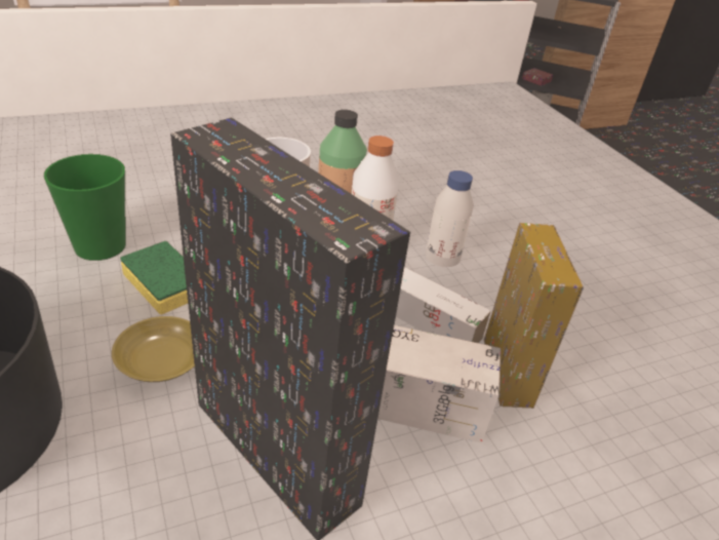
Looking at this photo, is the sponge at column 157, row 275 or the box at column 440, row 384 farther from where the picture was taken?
sponge

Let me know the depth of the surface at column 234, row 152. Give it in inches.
15.9

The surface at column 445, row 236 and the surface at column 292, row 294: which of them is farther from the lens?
surface at column 445, row 236

